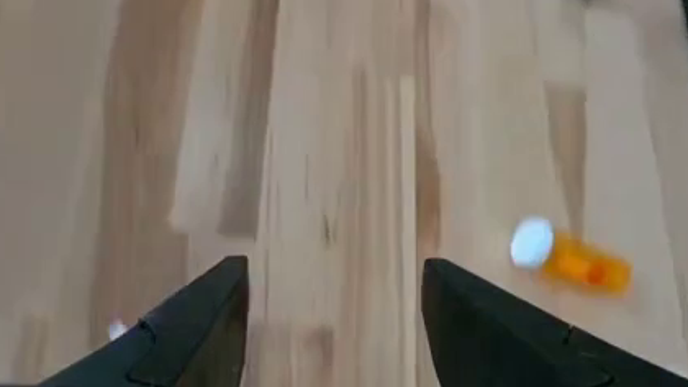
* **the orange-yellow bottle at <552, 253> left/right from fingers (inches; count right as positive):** 5.3
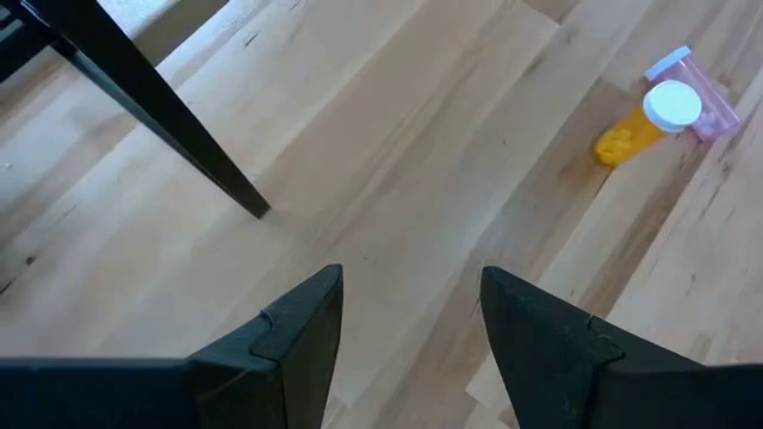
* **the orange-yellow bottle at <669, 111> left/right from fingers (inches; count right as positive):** 5.5
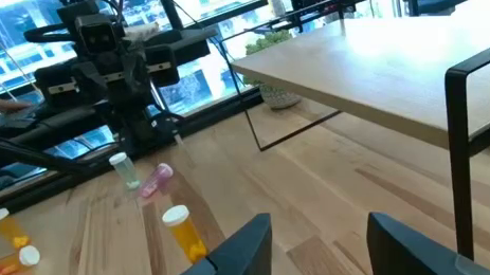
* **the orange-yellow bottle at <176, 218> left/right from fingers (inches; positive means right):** -5.0
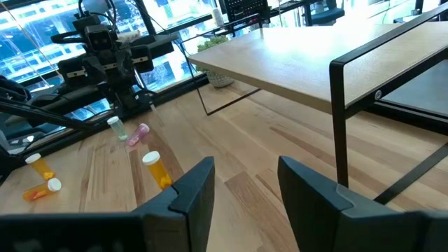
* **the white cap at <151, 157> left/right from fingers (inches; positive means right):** -5.1
